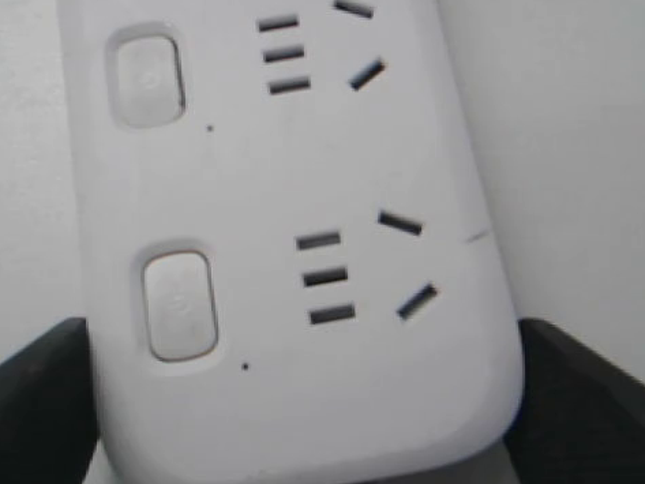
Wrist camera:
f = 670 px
**Question:** Looking at this photo, what's the depth of the spot at (513, 415)? Answer in centimeters. Just the number.
**Answer:** 11.5

**Question:** How far into the scene is the spot at (621, 438), counting from the camera? Answer in centimeters. Just the number.
**Answer:** 9.3

**Question:** Along the camera's depth axis, how much farther is the spot at (34, 112) than the power strip at (292, 191)? Answer in centimeters. Just the number.
**Answer:** 2.8

